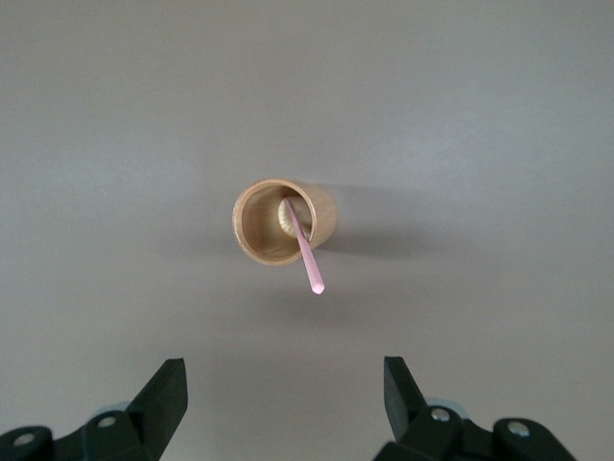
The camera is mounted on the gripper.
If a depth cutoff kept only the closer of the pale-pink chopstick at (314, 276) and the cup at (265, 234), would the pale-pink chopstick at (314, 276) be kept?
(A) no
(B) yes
(B)
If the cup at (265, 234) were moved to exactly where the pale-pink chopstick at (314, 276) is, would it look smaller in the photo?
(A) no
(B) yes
(A)
